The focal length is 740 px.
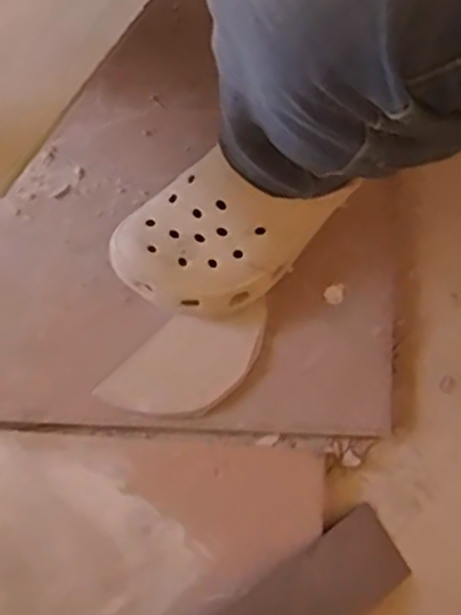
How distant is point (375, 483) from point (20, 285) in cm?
34.5

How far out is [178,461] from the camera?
0.62 metres

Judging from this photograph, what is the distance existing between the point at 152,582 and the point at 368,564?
17.2 centimetres

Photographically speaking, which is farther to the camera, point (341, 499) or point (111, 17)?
point (341, 499)

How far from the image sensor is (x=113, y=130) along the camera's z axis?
658 mm

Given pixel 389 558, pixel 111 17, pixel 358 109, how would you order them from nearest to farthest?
1. pixel 358 109
2. pixel 111 17
3. pixel 389 558

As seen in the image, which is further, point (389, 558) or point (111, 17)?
point (389, 558)

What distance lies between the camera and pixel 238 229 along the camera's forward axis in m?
0.59

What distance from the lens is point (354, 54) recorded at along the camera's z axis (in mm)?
197

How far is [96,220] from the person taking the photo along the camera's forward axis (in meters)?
0.65

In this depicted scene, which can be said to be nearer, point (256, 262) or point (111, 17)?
point (111, 17)

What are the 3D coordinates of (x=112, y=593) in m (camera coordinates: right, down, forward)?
(-0.093, 0.226, 0.603)

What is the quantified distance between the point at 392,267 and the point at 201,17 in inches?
11.31

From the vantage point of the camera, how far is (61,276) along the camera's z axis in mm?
643

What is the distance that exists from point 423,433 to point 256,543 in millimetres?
165

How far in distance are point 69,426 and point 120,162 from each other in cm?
23.1

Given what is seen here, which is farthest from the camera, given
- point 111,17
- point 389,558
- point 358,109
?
point 389,558

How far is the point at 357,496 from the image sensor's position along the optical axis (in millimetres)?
617

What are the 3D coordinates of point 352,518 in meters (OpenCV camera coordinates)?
(0.100, 0.173, 0.607)

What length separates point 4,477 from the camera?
628 mm

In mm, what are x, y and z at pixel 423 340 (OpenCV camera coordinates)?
(167, 29, 632)

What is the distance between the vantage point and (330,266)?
2.091 feet

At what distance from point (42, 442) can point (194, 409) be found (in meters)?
0.13
